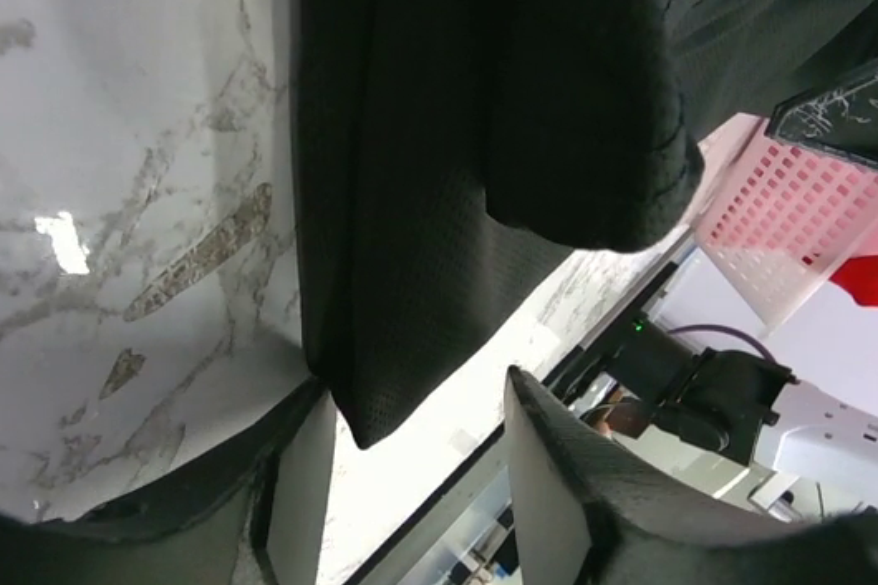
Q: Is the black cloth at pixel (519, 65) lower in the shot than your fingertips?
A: No.
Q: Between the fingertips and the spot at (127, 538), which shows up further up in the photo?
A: The fingertips are further up in the photo.
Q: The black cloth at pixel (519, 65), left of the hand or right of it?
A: Right, as far as I can tell.
